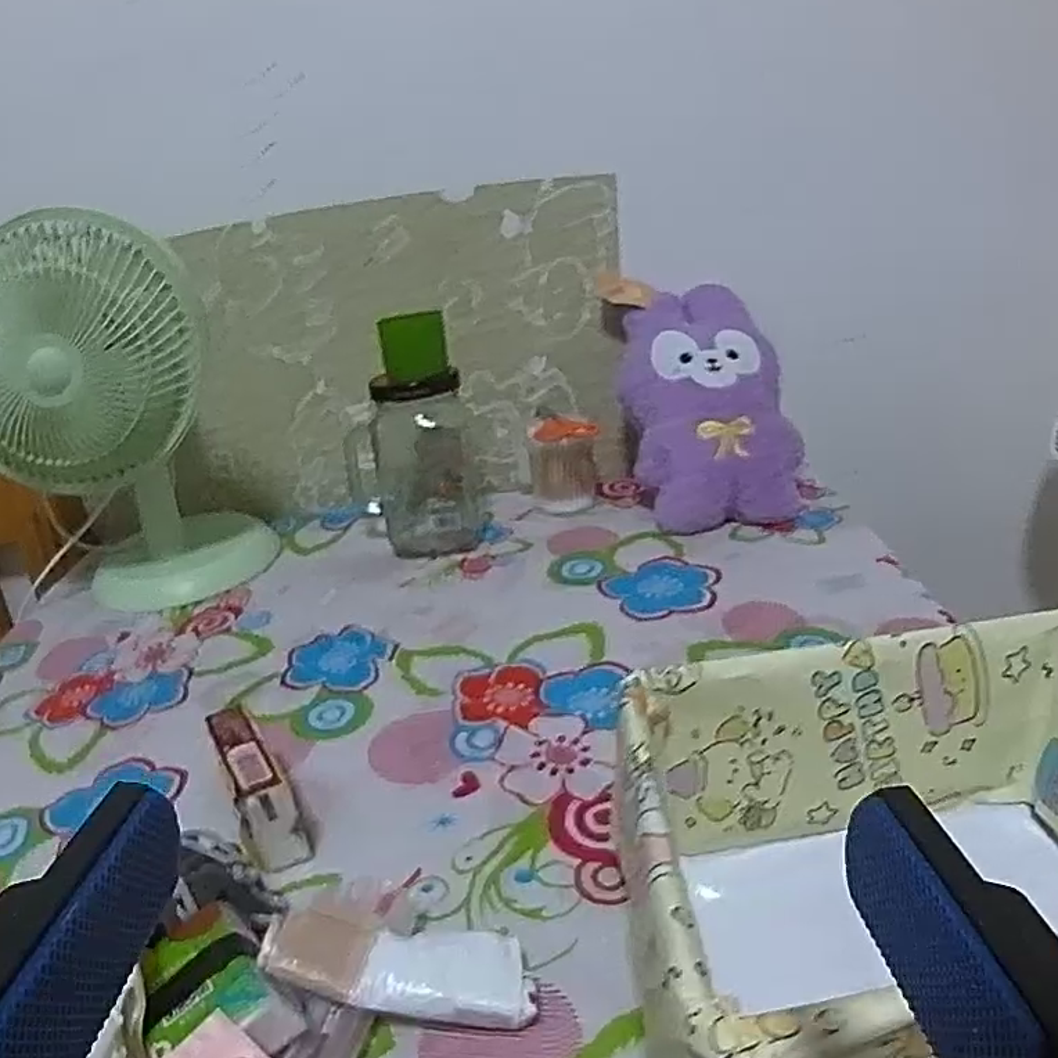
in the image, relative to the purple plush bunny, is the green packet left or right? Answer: left
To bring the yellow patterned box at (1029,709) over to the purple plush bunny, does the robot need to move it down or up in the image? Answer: up
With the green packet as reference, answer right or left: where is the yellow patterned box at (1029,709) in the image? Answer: right
